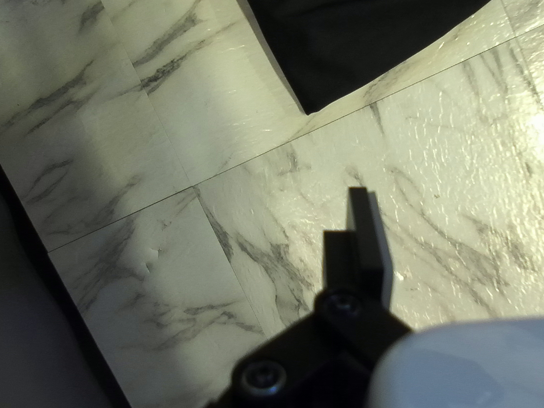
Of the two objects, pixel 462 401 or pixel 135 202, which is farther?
pixel 135 202

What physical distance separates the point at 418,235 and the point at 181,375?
0.854 ft

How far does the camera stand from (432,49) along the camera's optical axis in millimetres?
422

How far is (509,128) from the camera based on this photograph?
0.42 m

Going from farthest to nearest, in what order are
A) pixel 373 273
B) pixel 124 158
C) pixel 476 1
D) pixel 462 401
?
pixel 124 158 → pixel 476 1 → pixel 373 273 → pixel 462 401

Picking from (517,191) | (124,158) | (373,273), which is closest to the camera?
(373,273)

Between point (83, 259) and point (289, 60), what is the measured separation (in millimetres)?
264

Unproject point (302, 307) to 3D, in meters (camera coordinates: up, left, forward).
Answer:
(-0.096, -0.029, 0.468)

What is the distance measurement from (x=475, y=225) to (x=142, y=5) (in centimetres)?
34.7

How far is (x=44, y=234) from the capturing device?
48.9 centimetres

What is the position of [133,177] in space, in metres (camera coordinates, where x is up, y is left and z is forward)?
(0.024, 0.125, 0.472)

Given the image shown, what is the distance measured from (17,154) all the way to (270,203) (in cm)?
23.6

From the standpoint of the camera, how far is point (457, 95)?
42.5 cm

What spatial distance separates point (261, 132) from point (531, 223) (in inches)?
9.84

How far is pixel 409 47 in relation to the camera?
0.40m

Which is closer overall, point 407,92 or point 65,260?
point 407,92

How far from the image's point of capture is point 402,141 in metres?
0.44

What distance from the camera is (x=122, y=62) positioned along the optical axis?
18.05 inches

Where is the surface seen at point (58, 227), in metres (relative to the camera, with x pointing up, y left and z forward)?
(-0.022, 0.198, 0.487)

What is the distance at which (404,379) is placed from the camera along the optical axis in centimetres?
7.3

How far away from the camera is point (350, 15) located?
40.0 cm

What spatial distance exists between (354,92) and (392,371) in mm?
384

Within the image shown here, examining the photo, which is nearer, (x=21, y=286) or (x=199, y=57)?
(x=199, y=57)
